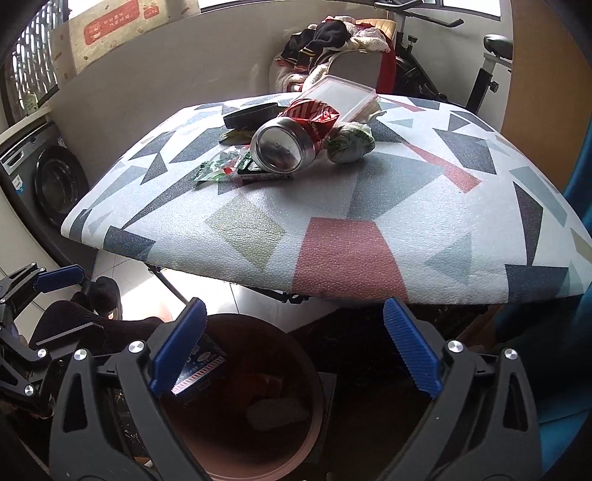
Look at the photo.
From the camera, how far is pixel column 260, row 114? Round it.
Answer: 12 inches
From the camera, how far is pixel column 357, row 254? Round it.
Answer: 7 inches
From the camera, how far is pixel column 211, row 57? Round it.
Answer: 35 inches
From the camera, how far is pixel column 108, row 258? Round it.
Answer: 36 inches
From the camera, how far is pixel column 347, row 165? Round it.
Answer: 10 inches
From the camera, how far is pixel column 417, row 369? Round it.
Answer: 3 inches
